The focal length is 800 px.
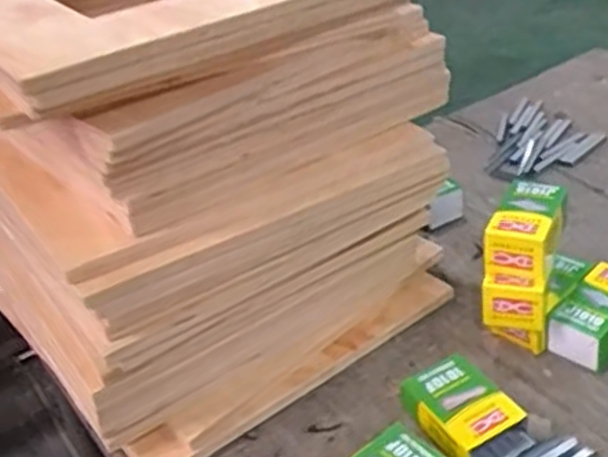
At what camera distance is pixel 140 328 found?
2.442 feet

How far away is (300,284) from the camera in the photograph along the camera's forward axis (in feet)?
2.788

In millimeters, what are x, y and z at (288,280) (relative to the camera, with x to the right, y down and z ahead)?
(-16, 52, 832)

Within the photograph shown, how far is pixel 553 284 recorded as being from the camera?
0.895 metres

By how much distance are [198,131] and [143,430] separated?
0.303 meters

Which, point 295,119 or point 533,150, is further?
point 533,150

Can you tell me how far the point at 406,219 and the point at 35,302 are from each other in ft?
1.435

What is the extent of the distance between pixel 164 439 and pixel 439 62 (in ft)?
1.613

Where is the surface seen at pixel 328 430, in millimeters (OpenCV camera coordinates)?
(25, 203, 830)

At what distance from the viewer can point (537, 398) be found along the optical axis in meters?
0.815

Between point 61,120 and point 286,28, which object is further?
point 286,28

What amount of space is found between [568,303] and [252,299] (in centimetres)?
34.8

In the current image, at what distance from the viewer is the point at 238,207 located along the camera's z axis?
77.5 centimetres

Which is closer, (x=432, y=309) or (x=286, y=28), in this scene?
(x=286, y=28)

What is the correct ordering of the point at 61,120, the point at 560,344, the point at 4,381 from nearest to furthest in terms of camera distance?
the point at 61,120 → the point at 560,344 → the point at 4,381

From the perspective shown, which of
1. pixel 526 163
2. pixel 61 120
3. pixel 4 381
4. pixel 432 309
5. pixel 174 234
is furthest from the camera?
pixel 4 381

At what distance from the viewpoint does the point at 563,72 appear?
1.466 meters

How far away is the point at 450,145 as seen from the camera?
4.239 feet

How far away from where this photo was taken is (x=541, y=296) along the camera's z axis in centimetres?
83.5

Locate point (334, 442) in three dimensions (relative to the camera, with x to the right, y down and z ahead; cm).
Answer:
(3.2, 21.4, 82.1)

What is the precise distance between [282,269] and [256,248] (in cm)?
5.3

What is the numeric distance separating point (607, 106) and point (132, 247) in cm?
93.6

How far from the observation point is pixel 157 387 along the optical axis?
31.41 inches
